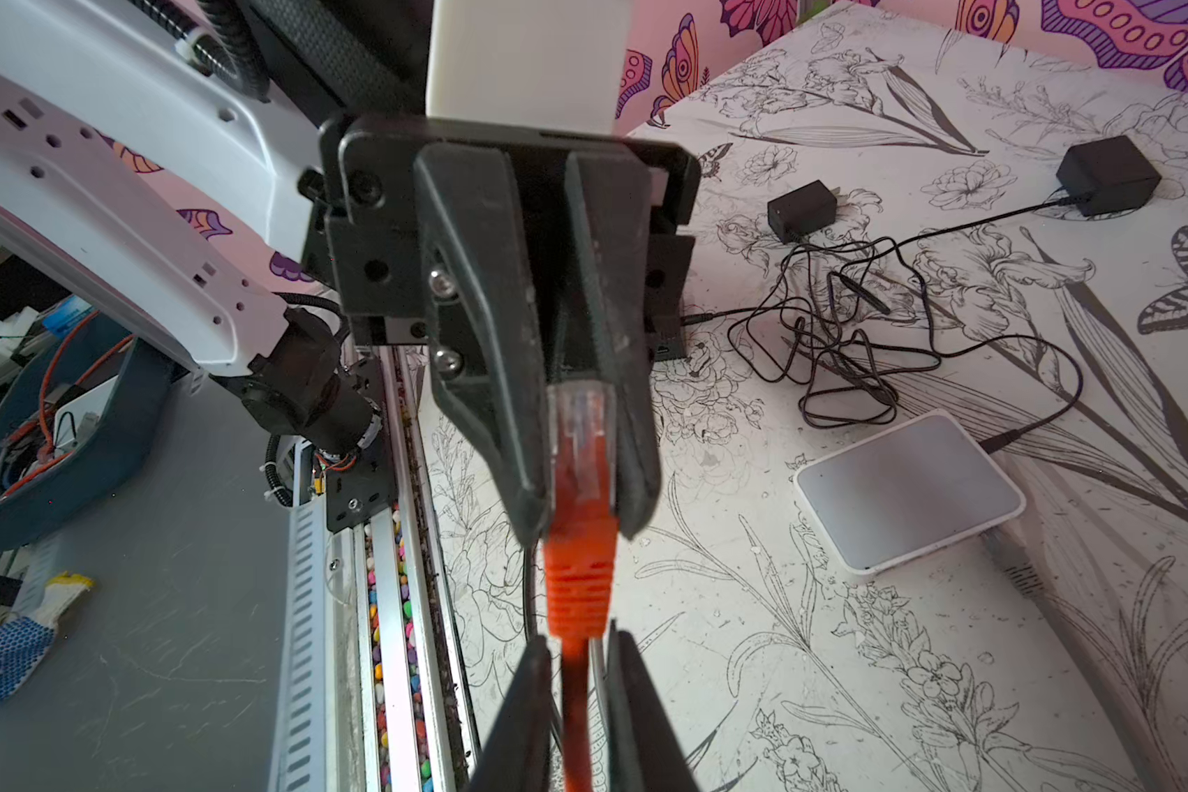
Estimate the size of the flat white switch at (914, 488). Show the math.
Actual span ~ 10.6 cm
Opposite edges: (818, 530), (990, 456)
Span in pixels = sqrt((990 - 818)**2 + (530 - 456)**2) = 187 px
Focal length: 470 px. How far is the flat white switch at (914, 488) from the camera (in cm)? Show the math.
Depth = focal length * actual span / span in pixels = 470 * 10.6 / 187 = 26.6 cm
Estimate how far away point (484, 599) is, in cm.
36.1
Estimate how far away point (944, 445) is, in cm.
28.8
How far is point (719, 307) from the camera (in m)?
0.431
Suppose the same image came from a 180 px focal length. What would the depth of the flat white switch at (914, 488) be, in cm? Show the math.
Depth = focal length * actual span / span in pixels = 180 * 10.6 / 187 = 10.2 cm
